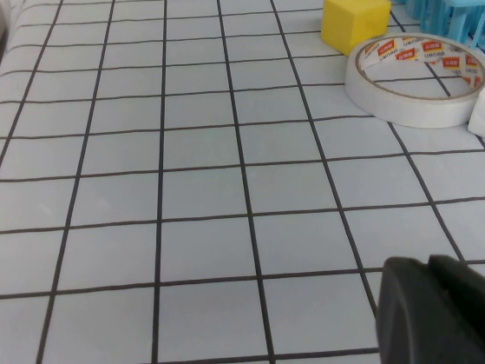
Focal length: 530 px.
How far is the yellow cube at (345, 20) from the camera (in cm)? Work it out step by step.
Real span: about 5.0 cm
Edge pixels: (322, 18), (387, 25)
Span in pixels = sqrt((387 - 322)^2 + (25 - 18)^2) = 65 px
Depth = focal length * real span / span in pixels = 530 * 5.0 / 65 = 40.8 cm
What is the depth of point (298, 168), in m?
0.317
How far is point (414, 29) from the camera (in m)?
0.450
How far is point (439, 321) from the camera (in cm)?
8.4
